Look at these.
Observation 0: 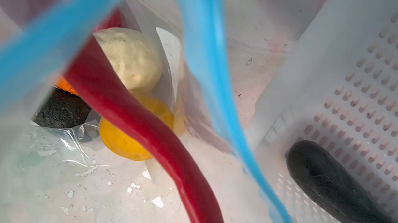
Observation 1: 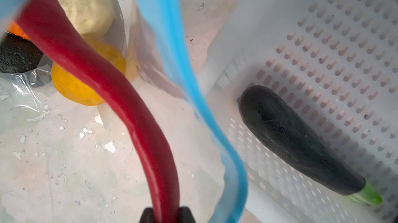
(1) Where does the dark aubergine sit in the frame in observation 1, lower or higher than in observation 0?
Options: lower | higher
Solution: higher
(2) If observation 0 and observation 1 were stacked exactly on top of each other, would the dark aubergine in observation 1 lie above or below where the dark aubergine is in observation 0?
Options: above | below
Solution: above
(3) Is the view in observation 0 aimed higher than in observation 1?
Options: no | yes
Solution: yes
